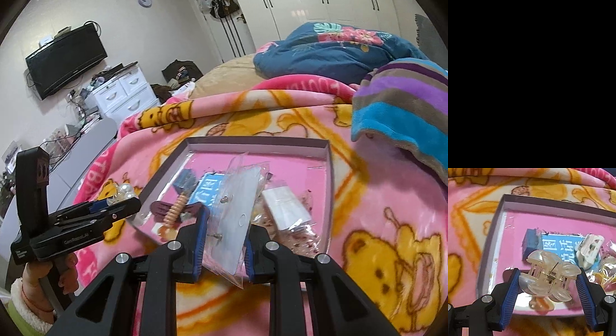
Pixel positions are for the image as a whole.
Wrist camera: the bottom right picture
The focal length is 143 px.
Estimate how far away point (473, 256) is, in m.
0.215
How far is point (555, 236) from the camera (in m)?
0.281
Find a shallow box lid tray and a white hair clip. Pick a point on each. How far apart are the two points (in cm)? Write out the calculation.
Shallow box lid tray: at (492, 238), depth ≈ 22.2 cm
White hair clip: at (588, 252), depth ≈ 23.7 cm
Difference in the image plane ≈ 16.2 cm
Depth difference = 23.7 - 22.2 = 1.5 cm
Total distance = √(difference in the image plane² + depth difference²) = √(16.2² + 1.5²) = 16.3 cm
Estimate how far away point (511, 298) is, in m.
0.090
